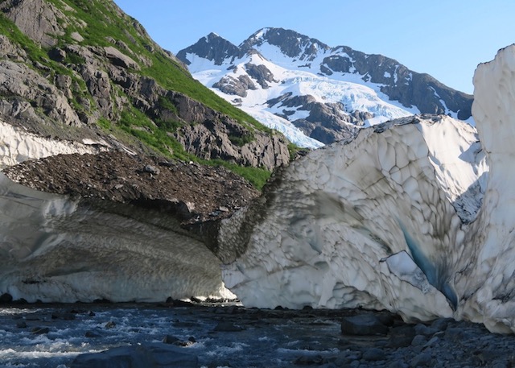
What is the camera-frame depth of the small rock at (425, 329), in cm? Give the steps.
Opposite edges: (414, 328), (437, 331)
Physical size across the view ≈ 34.7 cm
Size in the image = √((437 - 414)² + (331 - 328)²) = 23 px
Focal length ≈ 560 px
Distance from the camera = focal length · physical size / size in the image = 560 · 34.7 / 23 = 844.9 cm
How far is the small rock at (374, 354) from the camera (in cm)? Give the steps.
Opposite edges: (362, 354), (384, 353)
Physical size across the view ≈ 29.9 cm
Size in the image = √((384 - 362)² + (354 - 353)²) = 22 px
Distance from the camera = focal length · physical size / size in the image = 560 · 29.9 / 22 = 761.1 cm
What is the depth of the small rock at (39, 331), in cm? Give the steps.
Opposite edges: (31, 331), (49, 330)
Physical size across the view ≈ 33.6 cm
Size in the image = √((49 - 31)² + (331 - 330)²) = 18 px
Distance from the camera = focal length · physical size / size in the image = 560 · 33.6 / 18 = 1045.3 cm
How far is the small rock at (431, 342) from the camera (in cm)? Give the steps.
Opposite edges: (425, 347), (437, 336)
Physical size across the view ≈ 22.1 cm
Size in the image = √((437 - 425)² + (347 - 336)²) = 16 px
Distance from the camera = focal length · physical size / size in the image = 560 · 22.1 / 16 = 773.5 cm
